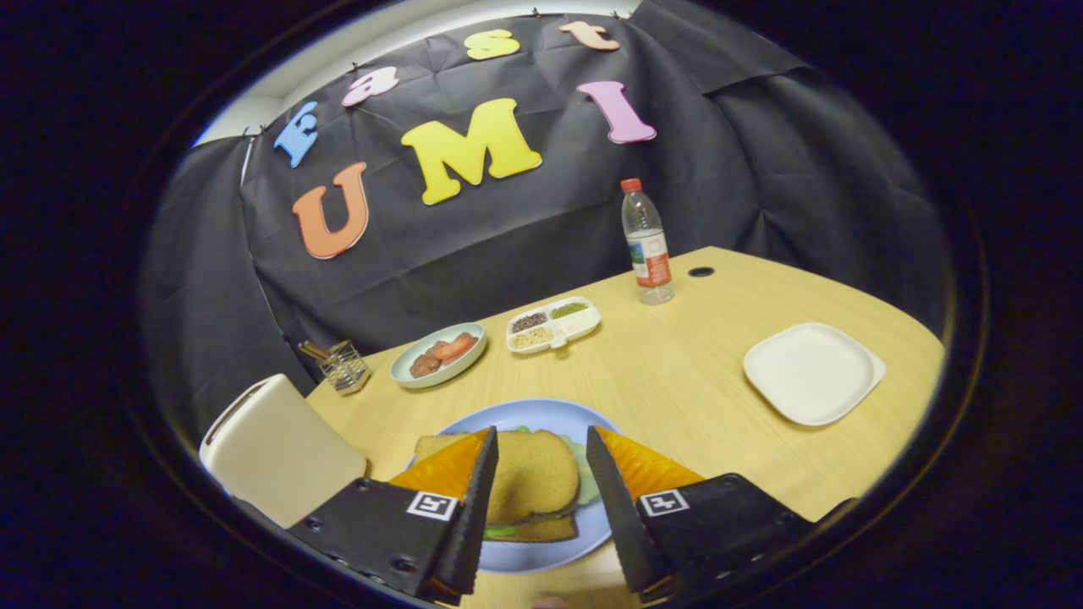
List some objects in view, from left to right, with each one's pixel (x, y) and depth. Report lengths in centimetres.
1. light green bowl: [399, 372]; 44.8 cm
2. yellow letter: [492, 128]; 60.7 cm
3. white divided tray: [579, 324]; 43.1 cm
4. clear plastic bottle: [643, 231]; 38.3 cm

